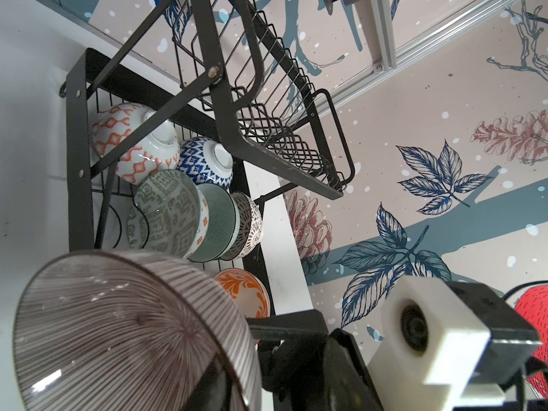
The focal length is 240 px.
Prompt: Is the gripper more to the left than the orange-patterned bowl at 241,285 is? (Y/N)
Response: N.

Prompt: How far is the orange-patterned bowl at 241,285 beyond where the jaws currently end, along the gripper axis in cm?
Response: Only counting the approach direction, the orange-patterned bowl at 241,285 is forward of the fingertip plane by 24.5 centimetres.

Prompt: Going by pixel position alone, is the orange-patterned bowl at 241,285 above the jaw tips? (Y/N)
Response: Y.

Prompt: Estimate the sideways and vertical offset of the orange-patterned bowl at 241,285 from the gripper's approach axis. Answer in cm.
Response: To line the gripper up with the orange-patterned bowl at 241,285 in its own frame, it should move 5.9 centimetres left and 19.4 centimetres down.

